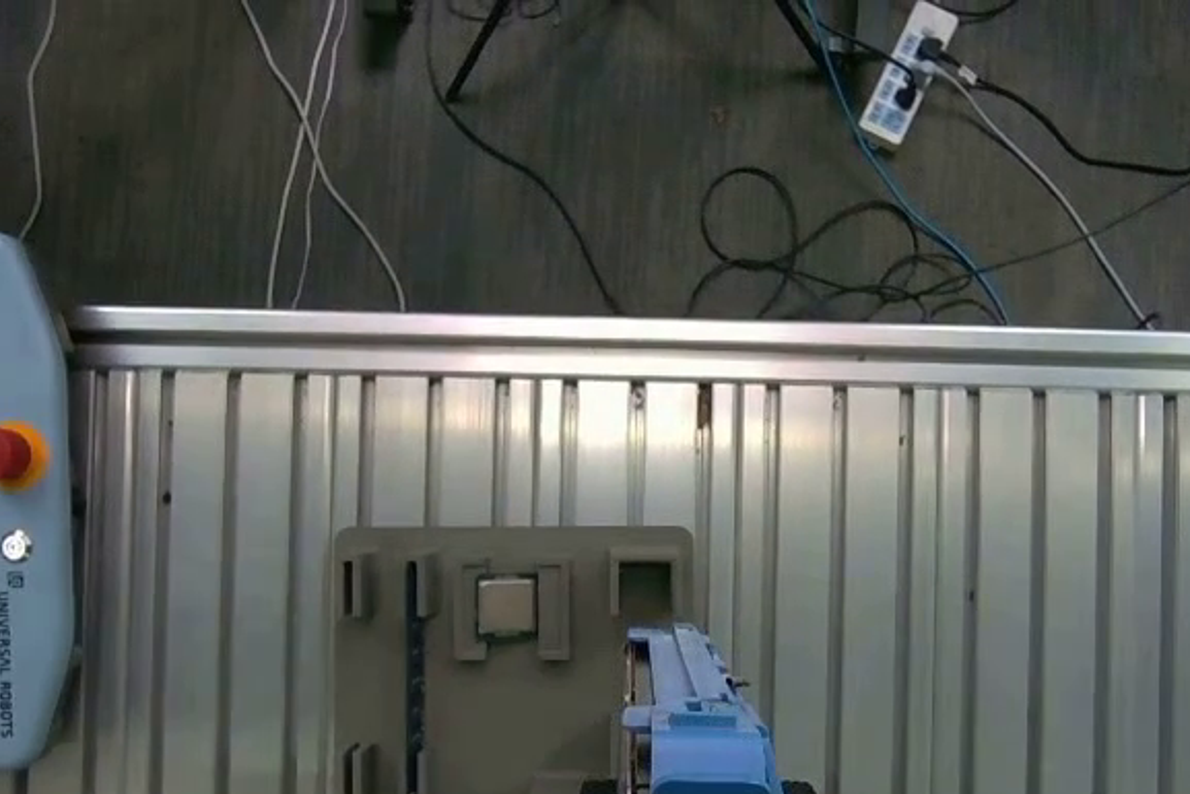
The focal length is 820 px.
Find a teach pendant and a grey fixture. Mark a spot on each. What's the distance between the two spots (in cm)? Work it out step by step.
Teach pendant: pixel (15, 599), depth ~ 44.4 cm
Grey fixture: pixel (448, 712), depth ~ 47.2 cm
Gap in the image plane ~ 24.2 cm
Depth gap = 47.2 - 44.4 = 2.8 cm
Straight-line distance = sqrt(gap in the image plane**2 + depth gap**2) = sqrt(24.2**2 + 2.8**2) = 24.4 cm
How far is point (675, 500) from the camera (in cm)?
48.5
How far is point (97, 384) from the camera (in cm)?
48.9
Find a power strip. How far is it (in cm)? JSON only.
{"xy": [896, 77], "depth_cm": 132.2}
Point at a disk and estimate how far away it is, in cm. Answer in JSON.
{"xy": [689, 712], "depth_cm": 14.4}
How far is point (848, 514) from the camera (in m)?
0.49
